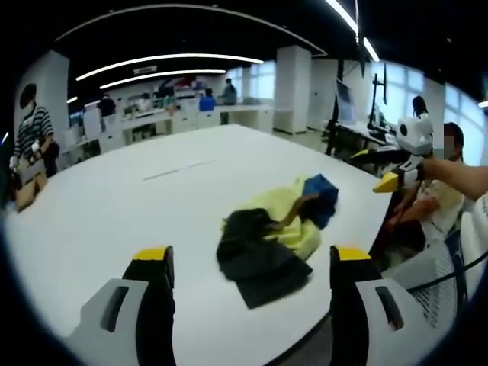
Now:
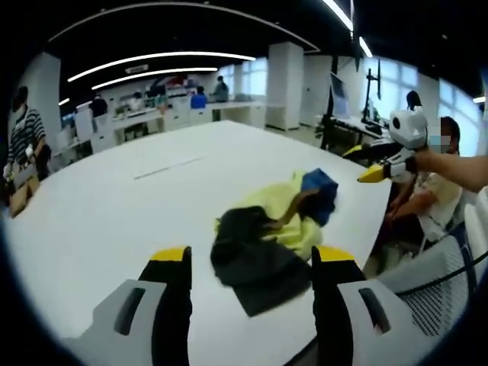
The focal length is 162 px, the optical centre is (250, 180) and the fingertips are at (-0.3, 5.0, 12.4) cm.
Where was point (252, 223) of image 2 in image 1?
[255, 224]
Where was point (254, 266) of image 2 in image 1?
[255, 263]
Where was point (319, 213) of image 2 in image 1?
[319, 217]
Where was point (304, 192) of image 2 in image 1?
[305, 196]
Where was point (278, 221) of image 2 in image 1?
[280, 223]
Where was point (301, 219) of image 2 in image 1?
[302, 221]
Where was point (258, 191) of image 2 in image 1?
[263, 194]
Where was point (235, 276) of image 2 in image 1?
[238, 271]
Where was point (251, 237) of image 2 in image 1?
[254, 236]
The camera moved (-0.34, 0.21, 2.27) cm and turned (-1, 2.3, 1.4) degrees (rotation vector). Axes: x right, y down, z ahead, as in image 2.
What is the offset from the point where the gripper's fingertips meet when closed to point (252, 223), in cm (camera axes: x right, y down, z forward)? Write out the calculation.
In image 1: (255, 224)
Lens distortion: small
Without the rotation = (255, 224) rotated by (1, -2.3, -1.4) degrees = (250, 221)
Parallax in x = 250 - 252 = -2 px, too small to triangulate
Estimated depth ~ 25.5 cm
Right of the camera ~ 0.2 cm
Down from the camera ~ 7.0 cm
Offset = (right, down, depth) - fingertips = (0.2, 7.0, 25.5) - (-0.3, 5.0, 12.4) = (0.5, 2.0, 13.1) cm
Between the fingers? no
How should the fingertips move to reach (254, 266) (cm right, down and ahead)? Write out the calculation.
In image 1: (255, 263)
Lens distortion: small
Without the rotation = (255, 263) rotated by (1, -2.3, -1.4) degrees = (250, 259)
Parallax in y = 259 - 266 = -7 px, too small to triangulate
Estimated depth ~ 20.4 cm
Right of the camera ~ 0.5 cm
Down from the camera ~ 12.1 cm
Offset = (right, down, depth) - fingertips = (0.5, 12.1, 20.4) - (-0.3, 5.0, 12.4) = (0.8, 7.1, 8.0) cm
Between the fingers? no
